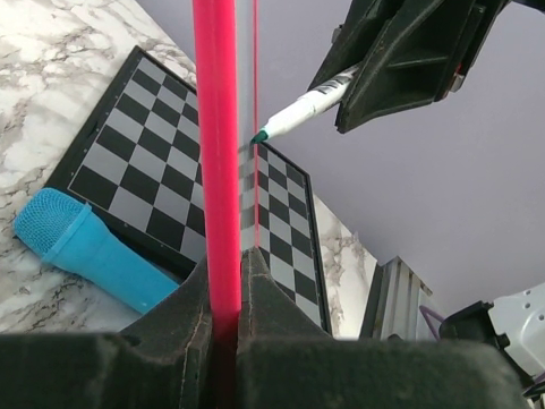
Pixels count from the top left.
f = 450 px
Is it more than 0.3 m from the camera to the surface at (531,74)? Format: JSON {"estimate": true}
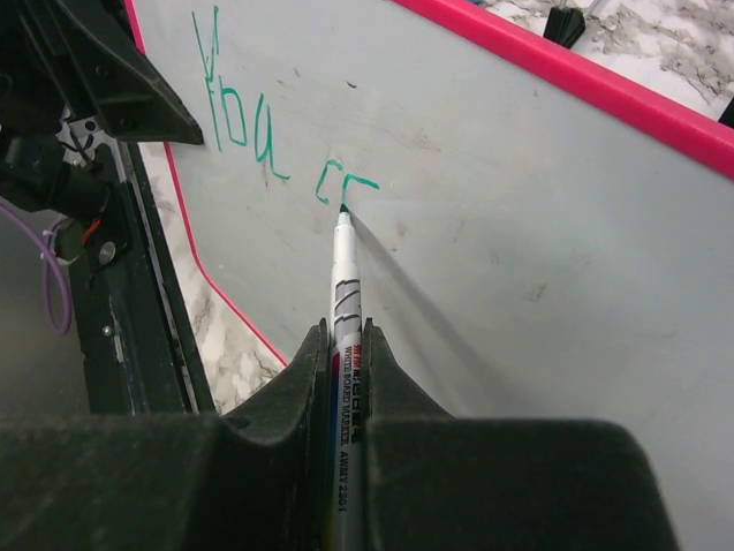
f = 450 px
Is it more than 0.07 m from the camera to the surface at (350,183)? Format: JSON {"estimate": true}
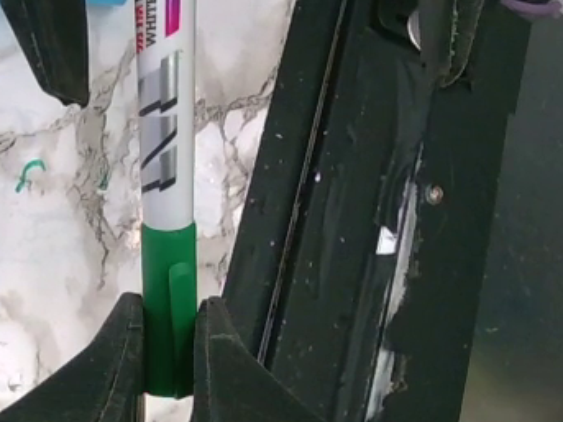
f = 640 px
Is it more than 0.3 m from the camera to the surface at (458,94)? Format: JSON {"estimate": true}
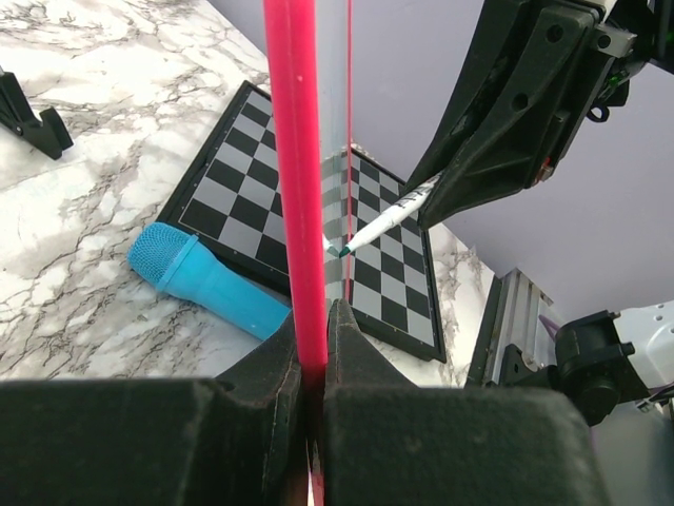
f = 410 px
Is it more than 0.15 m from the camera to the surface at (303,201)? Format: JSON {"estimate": false}
